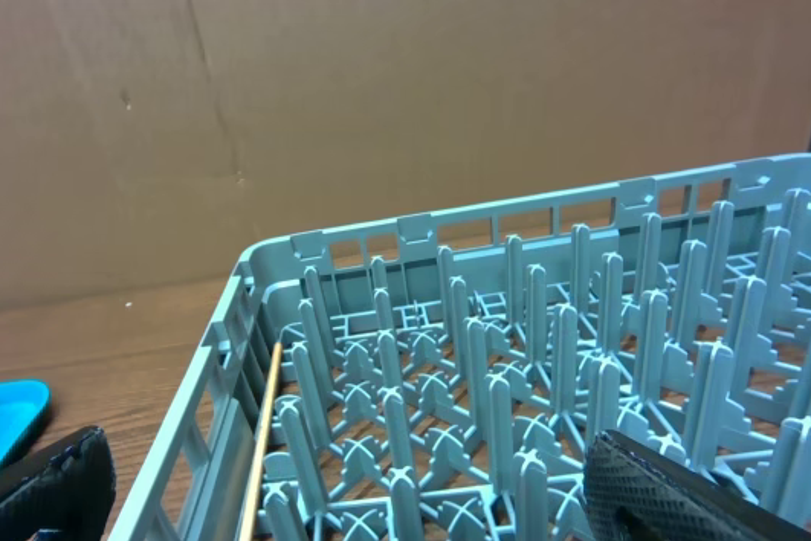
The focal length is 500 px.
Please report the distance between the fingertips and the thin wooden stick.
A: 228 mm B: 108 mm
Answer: A
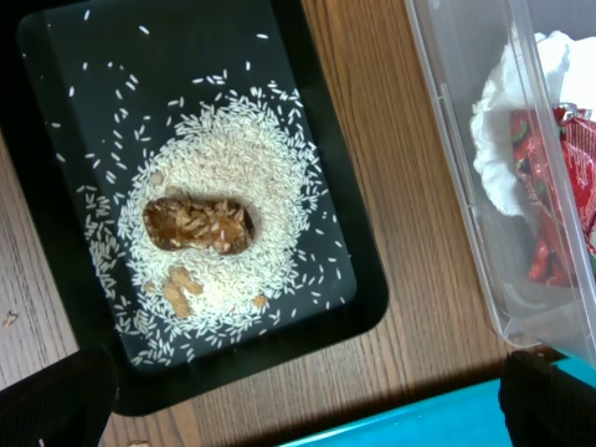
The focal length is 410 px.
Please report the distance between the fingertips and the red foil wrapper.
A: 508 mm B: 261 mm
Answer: B
